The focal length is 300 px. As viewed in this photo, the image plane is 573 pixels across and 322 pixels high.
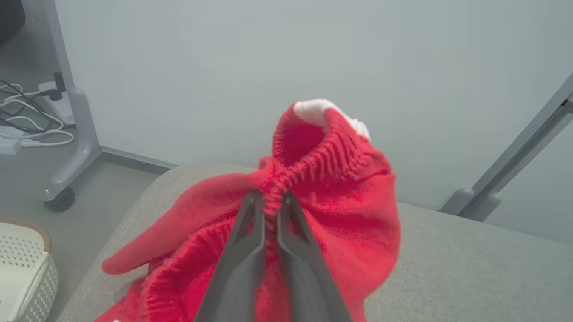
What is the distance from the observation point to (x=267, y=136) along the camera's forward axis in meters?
0.66

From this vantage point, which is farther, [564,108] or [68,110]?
[68,110]

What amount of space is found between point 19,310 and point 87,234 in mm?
272

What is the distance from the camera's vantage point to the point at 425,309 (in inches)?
11.61

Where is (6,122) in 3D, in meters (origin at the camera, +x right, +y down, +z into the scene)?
(-0.827, -0.113, 0.832)

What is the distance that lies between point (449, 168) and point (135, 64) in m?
0.69

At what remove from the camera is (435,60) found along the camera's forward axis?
0.52 metres

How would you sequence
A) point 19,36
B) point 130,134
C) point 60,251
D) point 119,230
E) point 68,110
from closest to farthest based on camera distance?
point 119,230, point 60,251, point 130,134, point 68,110, point 19,36

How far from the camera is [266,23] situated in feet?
1.67

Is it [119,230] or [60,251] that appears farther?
[60,251]

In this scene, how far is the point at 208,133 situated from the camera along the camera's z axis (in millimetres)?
677

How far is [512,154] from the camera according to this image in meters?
0.63

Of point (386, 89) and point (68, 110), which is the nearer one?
point (386, 89)

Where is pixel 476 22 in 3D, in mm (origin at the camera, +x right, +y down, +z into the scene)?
(300, -219, 474)

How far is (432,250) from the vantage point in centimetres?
36.0

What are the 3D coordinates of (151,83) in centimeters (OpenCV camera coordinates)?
(-27.9, -15.9, 61.0)

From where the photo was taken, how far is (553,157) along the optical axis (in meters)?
0.62

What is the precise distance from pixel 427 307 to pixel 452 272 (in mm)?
66

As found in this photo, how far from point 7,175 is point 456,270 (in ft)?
3.20

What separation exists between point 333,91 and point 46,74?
3.652 ft

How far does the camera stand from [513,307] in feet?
1.05

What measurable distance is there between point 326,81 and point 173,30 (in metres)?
0.29

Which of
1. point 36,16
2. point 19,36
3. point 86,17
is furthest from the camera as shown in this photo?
point 36,16
